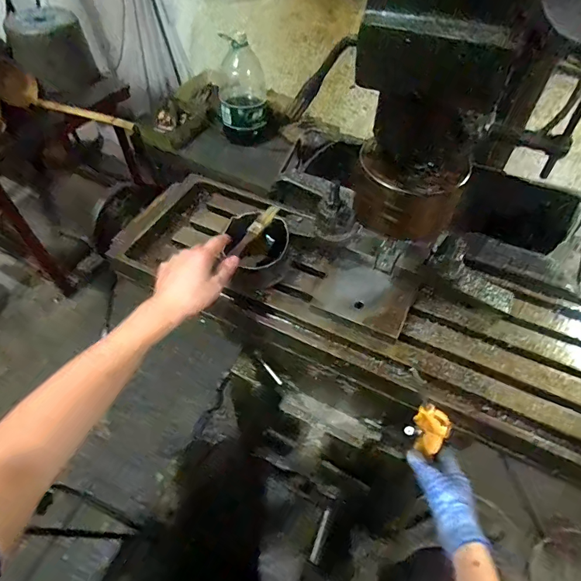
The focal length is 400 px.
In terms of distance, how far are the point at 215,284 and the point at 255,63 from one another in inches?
50.76

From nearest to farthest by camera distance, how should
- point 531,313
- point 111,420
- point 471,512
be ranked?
point 471,512 → point 531,313 → point 111,420

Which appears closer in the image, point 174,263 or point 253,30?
point 174,263

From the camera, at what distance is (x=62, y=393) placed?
14.94 inches

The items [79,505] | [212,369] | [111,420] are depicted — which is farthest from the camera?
[212,369]

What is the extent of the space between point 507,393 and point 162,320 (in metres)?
0.432

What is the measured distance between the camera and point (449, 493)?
0.487 m

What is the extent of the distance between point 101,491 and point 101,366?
116.9cm

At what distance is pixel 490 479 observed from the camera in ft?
4.200

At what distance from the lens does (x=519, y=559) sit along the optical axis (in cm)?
117.4

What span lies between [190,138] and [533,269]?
4.933 ft

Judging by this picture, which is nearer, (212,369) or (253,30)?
(212,369)

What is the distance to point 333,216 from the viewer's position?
1.895 feet

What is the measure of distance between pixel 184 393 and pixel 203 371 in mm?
105

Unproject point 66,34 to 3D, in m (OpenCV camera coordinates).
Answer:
(-0.761, -0.871, 1.357)

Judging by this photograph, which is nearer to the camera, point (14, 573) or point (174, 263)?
point (174, 263)

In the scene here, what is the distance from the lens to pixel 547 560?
45.16 inches

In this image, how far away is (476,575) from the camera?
40.6cm

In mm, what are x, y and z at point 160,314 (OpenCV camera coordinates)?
(-145, 26, 446)

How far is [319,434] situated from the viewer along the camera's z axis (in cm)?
65.4

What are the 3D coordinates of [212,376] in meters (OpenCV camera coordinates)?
(-0.299, 0.331, 1.532)

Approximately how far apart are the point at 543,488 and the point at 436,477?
3.185ft

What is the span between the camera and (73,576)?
1077 mm
